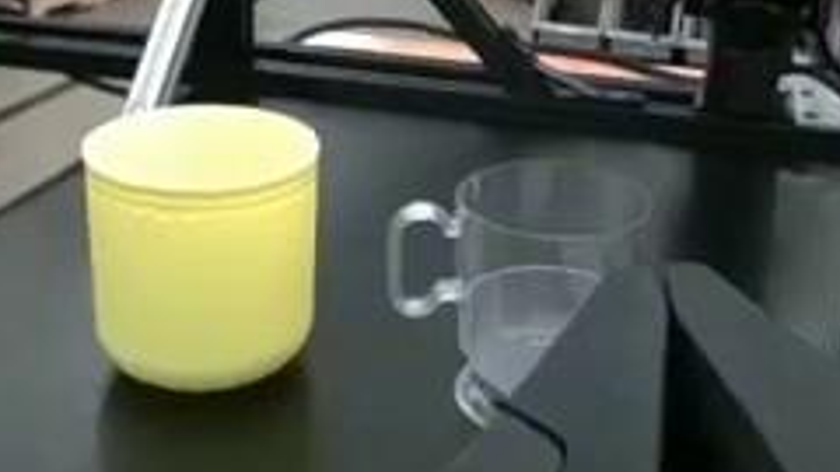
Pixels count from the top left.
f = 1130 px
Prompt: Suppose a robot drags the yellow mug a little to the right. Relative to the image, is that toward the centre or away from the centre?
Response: toward the centre

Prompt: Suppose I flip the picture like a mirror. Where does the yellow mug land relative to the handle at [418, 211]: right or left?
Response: right

